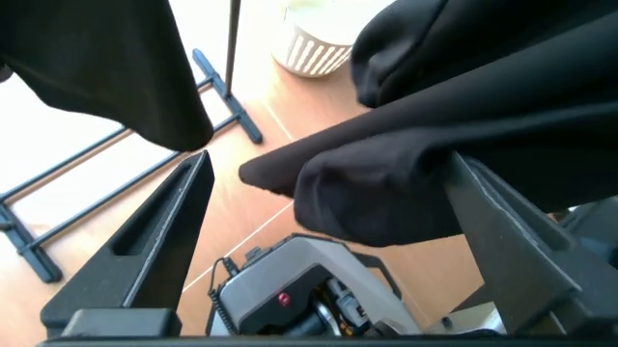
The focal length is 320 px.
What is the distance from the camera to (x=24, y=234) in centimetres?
93.8

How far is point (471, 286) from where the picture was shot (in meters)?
1.285

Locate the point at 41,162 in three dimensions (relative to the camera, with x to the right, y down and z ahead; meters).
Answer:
(-0.850, -0.037, 1.001)

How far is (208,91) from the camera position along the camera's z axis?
3.849ft

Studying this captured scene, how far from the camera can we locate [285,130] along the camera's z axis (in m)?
1.229

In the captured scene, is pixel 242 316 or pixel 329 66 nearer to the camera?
pixel 242 316

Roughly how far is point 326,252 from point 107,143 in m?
0.815

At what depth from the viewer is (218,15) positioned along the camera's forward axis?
1.249 m

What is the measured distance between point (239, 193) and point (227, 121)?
0.267m

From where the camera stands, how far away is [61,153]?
40.16 inches

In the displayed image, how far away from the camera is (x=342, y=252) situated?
93.7 centimetres

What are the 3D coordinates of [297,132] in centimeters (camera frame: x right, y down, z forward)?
(-3.3, -16.3, 123.8)

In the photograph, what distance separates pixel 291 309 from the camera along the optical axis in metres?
0.871

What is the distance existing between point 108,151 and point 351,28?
3.352 feet

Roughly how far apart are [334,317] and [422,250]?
520 millimetres

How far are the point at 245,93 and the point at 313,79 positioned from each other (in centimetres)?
28.8

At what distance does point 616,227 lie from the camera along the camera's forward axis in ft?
1.196

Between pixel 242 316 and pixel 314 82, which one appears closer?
pixel 242 316

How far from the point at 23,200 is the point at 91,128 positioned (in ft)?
0.958

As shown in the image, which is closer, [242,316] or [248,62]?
[242,316]

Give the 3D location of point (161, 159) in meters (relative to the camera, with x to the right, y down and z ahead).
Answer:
(-0.502, -0.050, 1.092)
